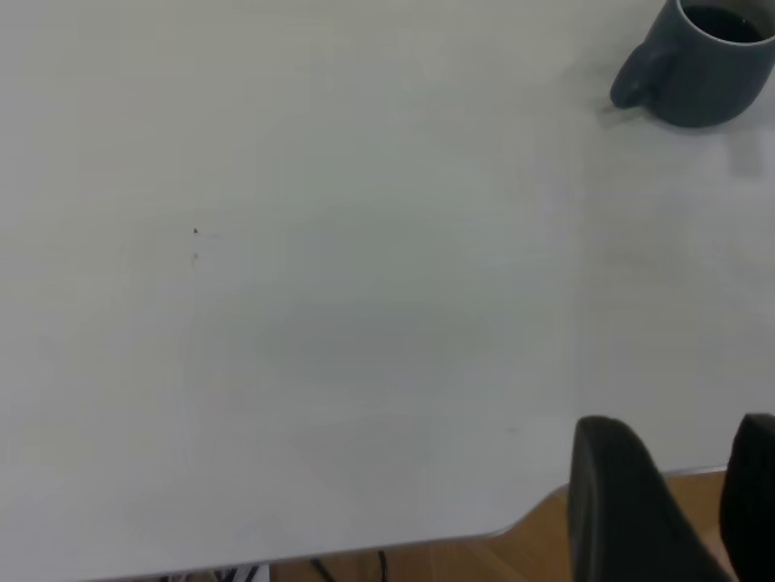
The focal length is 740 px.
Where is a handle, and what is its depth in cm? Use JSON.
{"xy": [644, 69], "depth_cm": 53.1}
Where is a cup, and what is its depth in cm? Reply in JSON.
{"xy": [700, 67], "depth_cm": 52.0}
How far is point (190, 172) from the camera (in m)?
0.56
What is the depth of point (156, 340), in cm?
50.0
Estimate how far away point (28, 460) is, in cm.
46.6
